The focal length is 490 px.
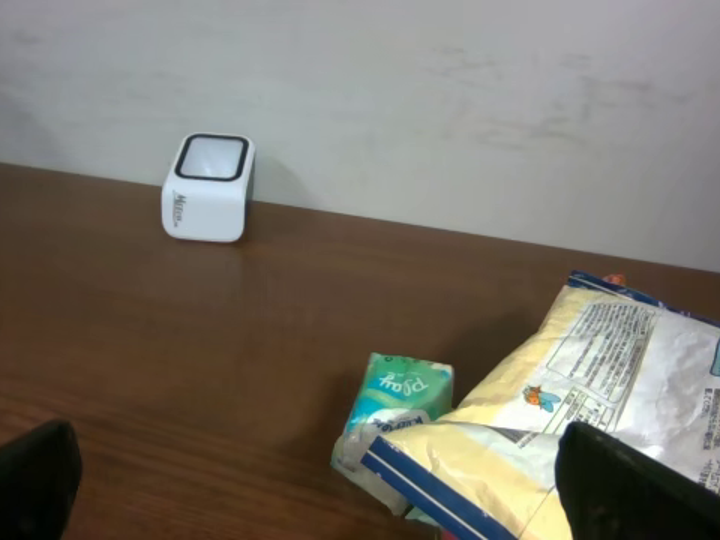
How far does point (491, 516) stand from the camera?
0.563 feet

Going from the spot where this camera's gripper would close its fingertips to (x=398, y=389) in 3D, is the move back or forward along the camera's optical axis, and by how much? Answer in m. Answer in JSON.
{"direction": "forward", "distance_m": 0.183}

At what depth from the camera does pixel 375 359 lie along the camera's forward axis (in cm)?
30.4

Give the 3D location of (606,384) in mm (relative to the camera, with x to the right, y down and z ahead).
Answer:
(119, 56, 248)

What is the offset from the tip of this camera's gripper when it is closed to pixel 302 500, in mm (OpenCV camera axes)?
(-24, 96, 179)

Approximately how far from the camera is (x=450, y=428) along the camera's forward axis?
201 mm

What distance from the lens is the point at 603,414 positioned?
231 mm

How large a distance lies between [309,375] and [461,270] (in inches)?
9.63

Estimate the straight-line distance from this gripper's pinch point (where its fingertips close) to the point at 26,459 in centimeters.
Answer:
5.0

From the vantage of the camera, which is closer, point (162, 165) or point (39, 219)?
point (39, 219)

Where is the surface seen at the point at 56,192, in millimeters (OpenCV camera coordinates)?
(-399, -101, 602)

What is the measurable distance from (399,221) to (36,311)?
42.2cm

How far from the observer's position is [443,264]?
549mm

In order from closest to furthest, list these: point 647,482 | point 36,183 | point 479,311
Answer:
1. point 647,482
2. point 479,311
3. point 36,183

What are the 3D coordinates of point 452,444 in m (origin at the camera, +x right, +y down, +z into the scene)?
(0.035, 0.067, 0.191)

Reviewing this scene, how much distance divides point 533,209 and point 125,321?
47.0 cm

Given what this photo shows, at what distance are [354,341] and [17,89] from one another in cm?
60.5

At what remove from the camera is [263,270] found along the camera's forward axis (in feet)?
1.614

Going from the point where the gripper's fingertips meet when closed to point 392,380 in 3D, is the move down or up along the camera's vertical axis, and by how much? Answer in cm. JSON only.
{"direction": "down", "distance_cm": 2.9}

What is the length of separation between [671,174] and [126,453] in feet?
1.955

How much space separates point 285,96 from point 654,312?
45.6 cm

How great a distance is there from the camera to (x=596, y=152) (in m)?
0.561

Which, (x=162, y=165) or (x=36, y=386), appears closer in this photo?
(x=36, y=386)

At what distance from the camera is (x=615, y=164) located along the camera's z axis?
0.564m

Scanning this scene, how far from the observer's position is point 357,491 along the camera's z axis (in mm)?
284

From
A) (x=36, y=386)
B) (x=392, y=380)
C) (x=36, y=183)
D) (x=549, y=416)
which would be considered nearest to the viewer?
(x=549, y=416)

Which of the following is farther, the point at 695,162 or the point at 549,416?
the point at 695,162
